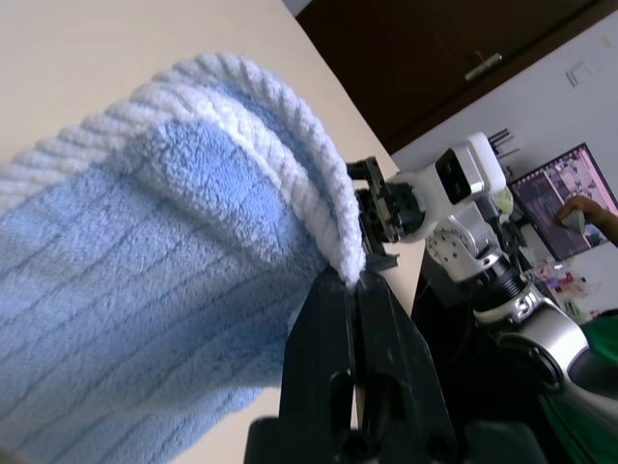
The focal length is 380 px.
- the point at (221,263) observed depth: 11.9 centimetres.
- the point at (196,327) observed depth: 12.3 centimetres.
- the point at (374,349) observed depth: 7.8 centimetres.
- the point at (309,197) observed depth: 11.3 centimetres.
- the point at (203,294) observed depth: 12.2 centimetres.
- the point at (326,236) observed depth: 11.2 centimetres.
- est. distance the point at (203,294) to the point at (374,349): 6.5 centimetres.
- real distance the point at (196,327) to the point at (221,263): 2.4 centimetres.
